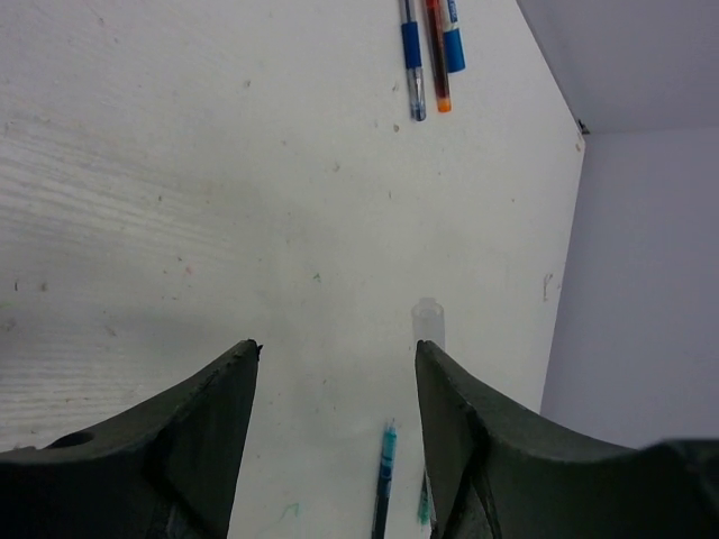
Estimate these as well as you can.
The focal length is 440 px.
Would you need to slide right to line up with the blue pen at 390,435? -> Yes.
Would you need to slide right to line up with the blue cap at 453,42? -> Yes.
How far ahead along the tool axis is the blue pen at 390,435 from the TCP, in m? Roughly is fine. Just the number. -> 0.06
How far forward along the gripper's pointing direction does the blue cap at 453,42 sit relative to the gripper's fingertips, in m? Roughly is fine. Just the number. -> 0.28
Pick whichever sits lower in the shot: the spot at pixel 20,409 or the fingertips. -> The spot at pixel 20,409.
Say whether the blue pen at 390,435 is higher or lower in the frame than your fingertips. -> Lower.
